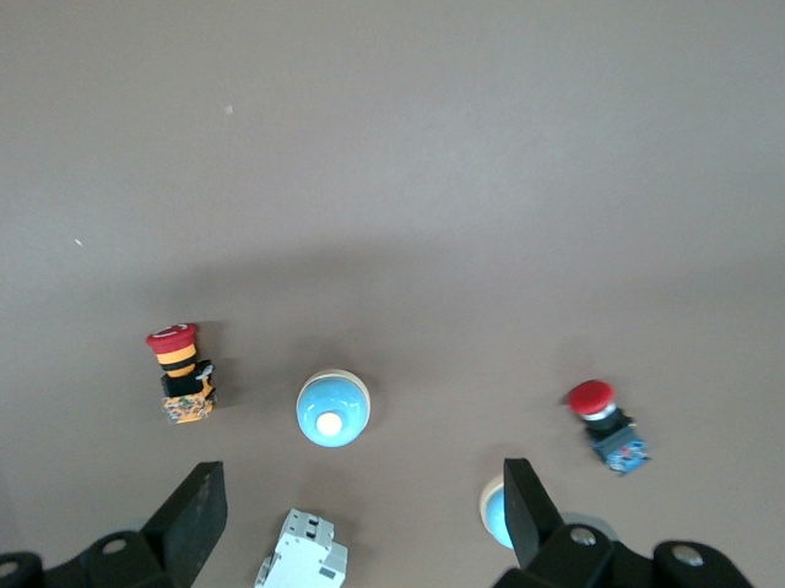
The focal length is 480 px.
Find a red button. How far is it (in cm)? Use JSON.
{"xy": [590, 397], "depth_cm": 40.3}
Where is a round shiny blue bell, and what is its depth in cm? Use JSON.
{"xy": [334, 401], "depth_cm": 38.8}
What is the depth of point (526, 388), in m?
0.423
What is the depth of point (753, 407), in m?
0.431
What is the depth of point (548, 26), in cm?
37.1
